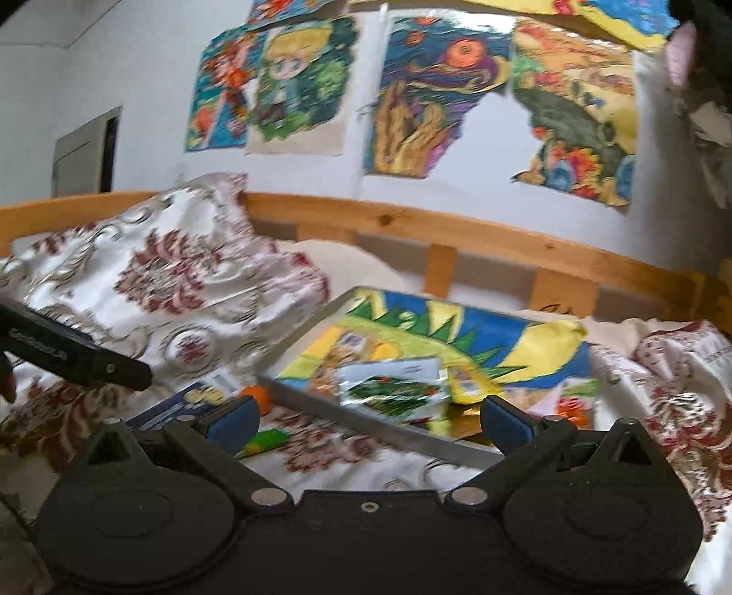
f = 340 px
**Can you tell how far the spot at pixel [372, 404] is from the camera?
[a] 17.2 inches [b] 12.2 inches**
b

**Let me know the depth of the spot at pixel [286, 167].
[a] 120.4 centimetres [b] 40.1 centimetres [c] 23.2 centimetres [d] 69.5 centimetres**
d

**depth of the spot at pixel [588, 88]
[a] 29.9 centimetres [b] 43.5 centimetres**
b

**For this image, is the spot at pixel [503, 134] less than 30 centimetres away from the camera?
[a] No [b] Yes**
a

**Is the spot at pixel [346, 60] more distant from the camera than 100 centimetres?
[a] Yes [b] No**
b

